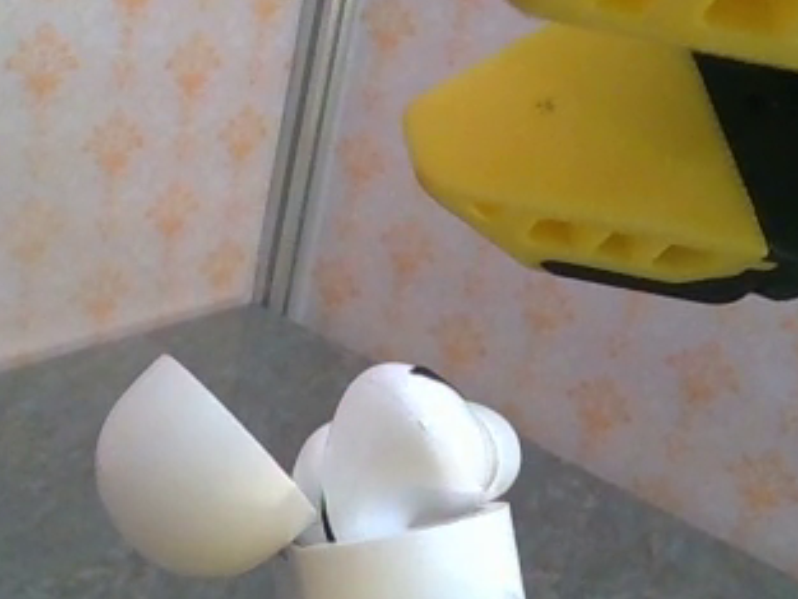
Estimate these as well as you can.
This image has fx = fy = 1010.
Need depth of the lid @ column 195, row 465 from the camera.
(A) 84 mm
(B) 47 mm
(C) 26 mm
A
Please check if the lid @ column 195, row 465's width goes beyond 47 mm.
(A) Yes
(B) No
B
